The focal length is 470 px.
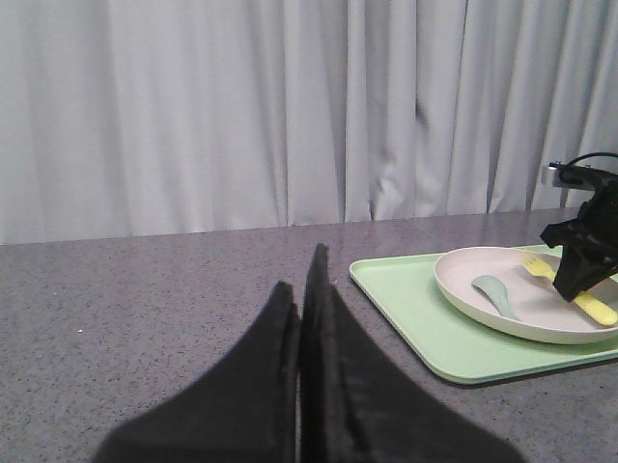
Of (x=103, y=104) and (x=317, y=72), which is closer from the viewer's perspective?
(x=103, y=104)

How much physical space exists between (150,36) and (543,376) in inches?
26.19

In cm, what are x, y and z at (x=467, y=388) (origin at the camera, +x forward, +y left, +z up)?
(43.5, -14.4, -16.3)

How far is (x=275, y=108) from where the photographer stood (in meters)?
0.78

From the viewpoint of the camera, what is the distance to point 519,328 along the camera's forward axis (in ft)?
1.60

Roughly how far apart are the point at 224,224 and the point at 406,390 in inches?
29.88

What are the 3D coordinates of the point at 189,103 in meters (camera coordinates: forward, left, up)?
(0.740, 0.187, 0.166)

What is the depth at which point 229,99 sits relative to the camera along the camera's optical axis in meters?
0.75

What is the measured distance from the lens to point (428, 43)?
0.82m

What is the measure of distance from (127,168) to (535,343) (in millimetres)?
613

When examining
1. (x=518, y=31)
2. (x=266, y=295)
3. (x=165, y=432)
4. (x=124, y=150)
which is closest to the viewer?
(x=165, y=432)

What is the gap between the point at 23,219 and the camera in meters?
0.72

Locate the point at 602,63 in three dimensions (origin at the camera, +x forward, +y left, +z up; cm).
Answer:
(91.2, -55.9, 28.1)

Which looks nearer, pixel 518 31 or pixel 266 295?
pixel 266 295

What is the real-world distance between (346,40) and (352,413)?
783mm

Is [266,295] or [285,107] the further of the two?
[285,107]

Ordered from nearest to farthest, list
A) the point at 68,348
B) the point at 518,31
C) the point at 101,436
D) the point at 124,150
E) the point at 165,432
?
the point at 165,432
the point at 101,436
the point at 68,348
the point at 124,150
the point at 518,31

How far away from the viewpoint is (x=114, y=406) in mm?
400

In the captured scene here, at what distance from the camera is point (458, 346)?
49.1 cm

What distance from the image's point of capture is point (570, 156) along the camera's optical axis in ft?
3.23

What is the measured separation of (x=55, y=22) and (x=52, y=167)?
8.10 inches

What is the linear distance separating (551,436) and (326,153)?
54.2 centimetres

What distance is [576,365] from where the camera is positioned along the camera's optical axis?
18.54 inches
